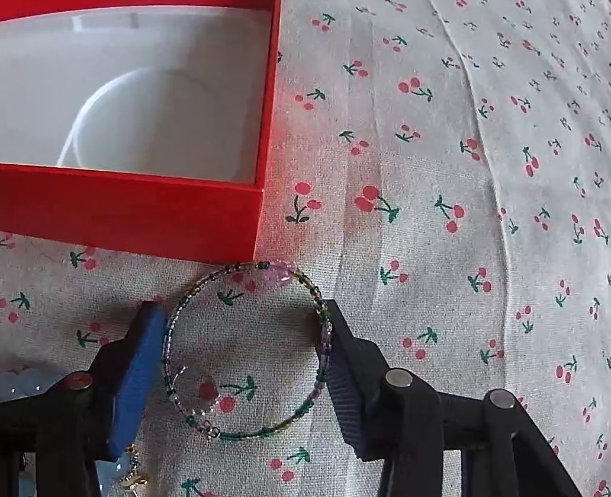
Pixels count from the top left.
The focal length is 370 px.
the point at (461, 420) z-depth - 7 centimetres
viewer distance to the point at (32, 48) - 11 centimetres
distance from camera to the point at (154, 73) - 11 centimetres
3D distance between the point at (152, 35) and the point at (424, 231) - 13 centimetres
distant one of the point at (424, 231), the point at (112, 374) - the point at (424, 231)
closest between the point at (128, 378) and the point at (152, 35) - the point at (128, 378)
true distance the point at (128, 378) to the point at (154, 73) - 10 centimetres
